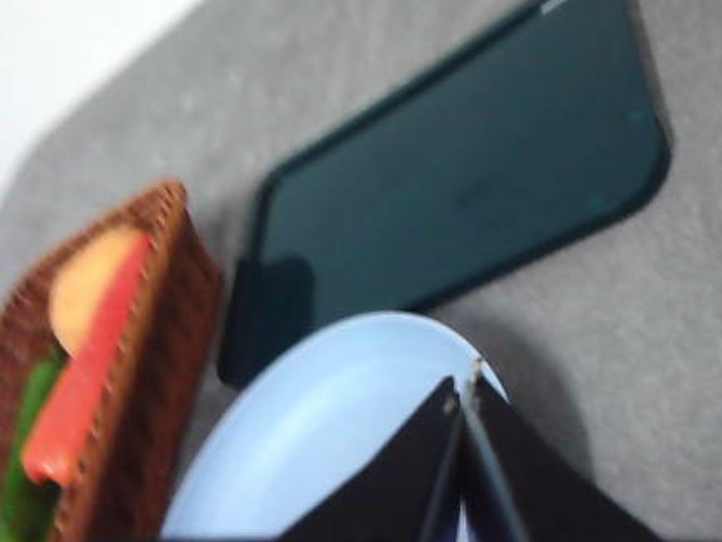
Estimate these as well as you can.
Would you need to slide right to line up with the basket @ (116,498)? No
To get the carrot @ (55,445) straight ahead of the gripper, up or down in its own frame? In gripper coordinates, pointing straight at the carrot @ (55,445) requires the gripper to move down.
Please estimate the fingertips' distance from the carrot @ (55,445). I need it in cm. The fingertips are 30.0 centimeters from the carrot @ (55,445).
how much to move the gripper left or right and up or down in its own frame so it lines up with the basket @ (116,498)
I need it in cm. The alignment correction needed for the basket @ (116,498) in the end effector's frame is 16.2 centimeters to the left and 16.2 centimeters down.
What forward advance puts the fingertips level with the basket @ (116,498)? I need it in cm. 18.1 centimeters from the fingertips.
